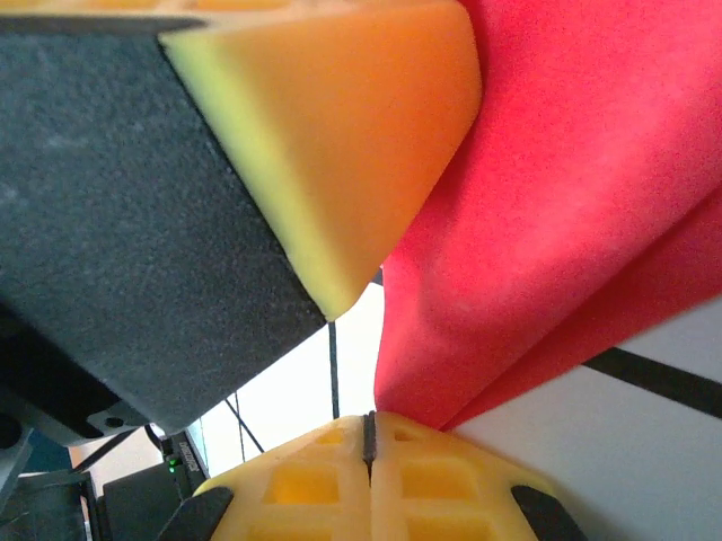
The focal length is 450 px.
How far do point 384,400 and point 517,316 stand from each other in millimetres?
41

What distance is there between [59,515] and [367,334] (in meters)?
0.333

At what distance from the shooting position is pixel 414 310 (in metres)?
0.079

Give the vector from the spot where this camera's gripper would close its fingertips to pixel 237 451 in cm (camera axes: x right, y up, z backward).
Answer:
(-6.8, -5.9, -14.3)

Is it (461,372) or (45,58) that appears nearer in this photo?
(45,58)

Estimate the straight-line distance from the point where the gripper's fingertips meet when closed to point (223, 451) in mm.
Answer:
207

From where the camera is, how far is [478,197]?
64mm

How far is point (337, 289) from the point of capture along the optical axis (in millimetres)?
54

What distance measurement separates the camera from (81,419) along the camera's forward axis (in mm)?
73

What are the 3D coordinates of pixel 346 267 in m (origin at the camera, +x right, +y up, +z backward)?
(-0.002, 0.001, -0.053)

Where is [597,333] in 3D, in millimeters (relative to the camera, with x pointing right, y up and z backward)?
(30, -7, -55)

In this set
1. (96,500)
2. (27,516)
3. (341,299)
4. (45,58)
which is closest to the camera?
(45,58)

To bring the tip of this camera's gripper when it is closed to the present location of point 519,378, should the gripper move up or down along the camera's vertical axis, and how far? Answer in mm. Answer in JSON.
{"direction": "up", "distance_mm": 19}

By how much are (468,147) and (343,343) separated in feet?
0.214

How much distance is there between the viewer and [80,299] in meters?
0.048

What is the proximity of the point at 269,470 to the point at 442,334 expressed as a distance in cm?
3.5

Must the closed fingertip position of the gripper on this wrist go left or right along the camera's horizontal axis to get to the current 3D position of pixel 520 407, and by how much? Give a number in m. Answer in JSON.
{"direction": "right", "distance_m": 0.023}

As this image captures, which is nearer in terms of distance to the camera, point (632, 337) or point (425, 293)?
point (632, 337)

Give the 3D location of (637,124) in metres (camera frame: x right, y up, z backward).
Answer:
(0.028, 0.015, -0.045)

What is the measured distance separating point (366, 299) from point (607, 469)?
0.057 metres

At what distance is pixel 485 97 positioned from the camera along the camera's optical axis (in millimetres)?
61

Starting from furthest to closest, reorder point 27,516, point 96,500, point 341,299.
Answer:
point 96,500, point 27,516, point 341,299

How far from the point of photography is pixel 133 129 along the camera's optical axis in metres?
0.038

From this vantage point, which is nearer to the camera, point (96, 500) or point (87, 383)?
point (87, 383)

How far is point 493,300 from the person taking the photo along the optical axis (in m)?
0.062

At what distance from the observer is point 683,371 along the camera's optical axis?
49 mm

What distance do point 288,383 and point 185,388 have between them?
0.095 m
